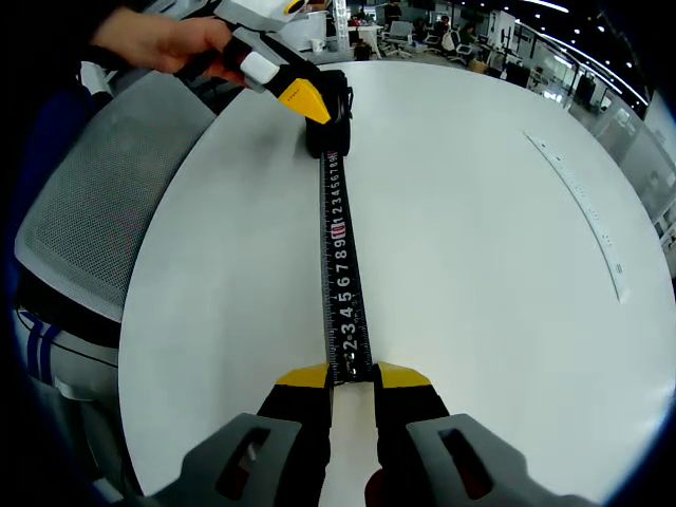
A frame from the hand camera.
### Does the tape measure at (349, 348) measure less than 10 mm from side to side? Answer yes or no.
no

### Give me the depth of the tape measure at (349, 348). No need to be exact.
112 mm

